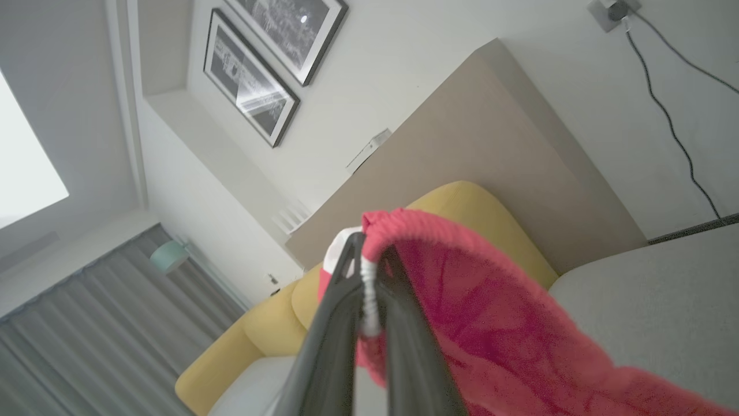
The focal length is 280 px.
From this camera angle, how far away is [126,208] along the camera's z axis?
116.47 inches

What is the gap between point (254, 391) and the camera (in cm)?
159.8

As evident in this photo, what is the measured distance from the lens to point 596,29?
71.2 centimetres

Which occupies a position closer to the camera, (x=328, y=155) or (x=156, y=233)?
(x=328, y=155)

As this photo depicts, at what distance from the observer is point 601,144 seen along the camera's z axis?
84.0cm

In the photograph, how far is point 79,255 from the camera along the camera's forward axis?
2690 millimetres

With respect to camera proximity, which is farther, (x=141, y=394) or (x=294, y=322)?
(x=141, y=394)

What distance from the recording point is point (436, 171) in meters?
0.913

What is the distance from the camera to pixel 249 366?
2.170 metres

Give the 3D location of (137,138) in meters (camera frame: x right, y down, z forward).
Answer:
(-1.779, -0.623, 2.092)

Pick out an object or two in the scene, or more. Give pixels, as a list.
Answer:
- red cloth [491,323]

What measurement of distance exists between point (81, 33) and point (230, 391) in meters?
2.360

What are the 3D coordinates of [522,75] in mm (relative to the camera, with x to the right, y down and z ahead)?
(454, -428, 819)

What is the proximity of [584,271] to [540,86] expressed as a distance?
22.80 inches

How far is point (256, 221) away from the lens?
1.794 meters

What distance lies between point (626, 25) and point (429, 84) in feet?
1.840

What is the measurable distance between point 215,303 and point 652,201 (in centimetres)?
375.1
